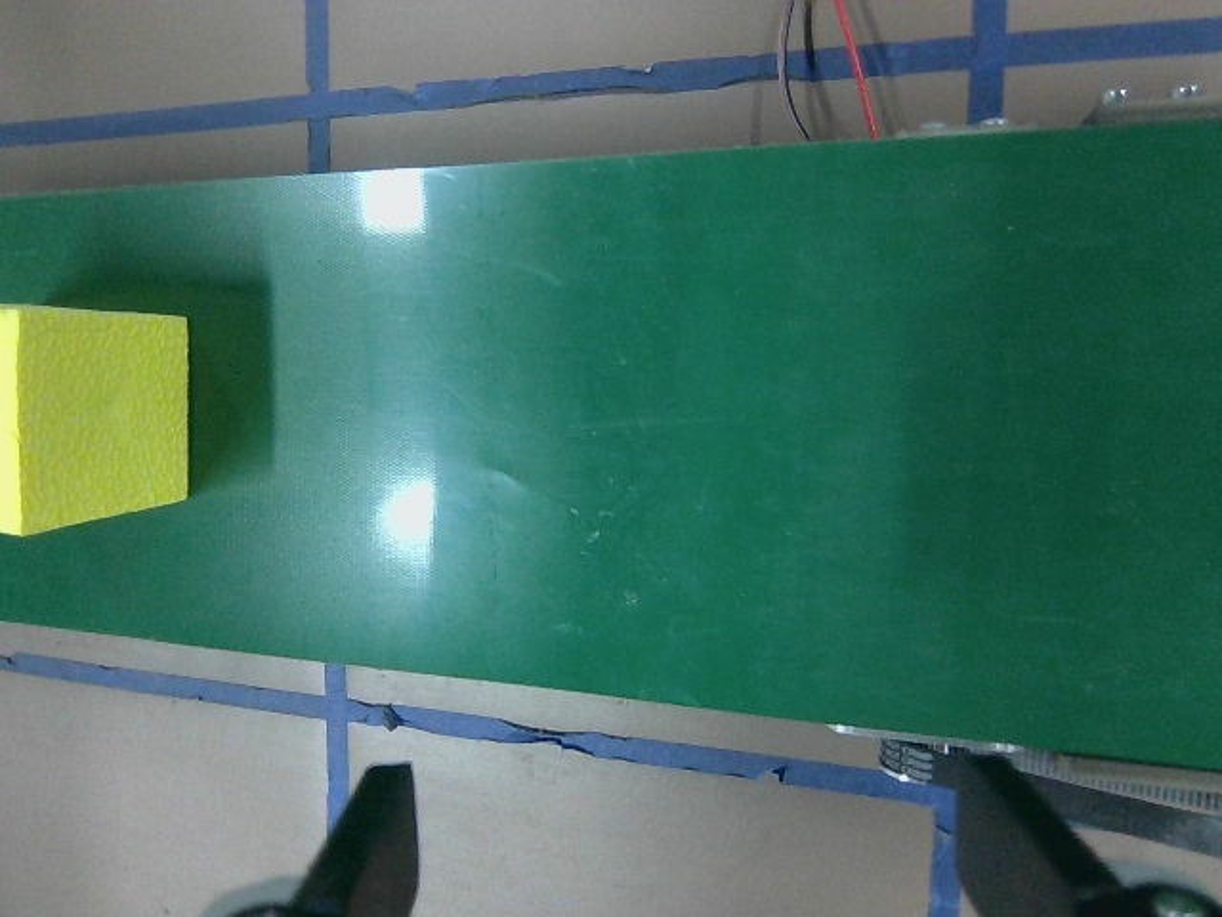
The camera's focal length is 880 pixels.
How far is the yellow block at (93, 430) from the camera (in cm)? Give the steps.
Physical span ≈ 5.9 cm
Opposite edges: (93, 312), (93, 518)
Span in pixels = 518 - 312 = 206 px
Depth = focal length * physical span / span in pixels = 880 * 5.9 / 206 = 25.2 cm
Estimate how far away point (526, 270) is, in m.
0.244
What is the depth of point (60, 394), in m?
0.240
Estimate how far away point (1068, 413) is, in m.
0.211
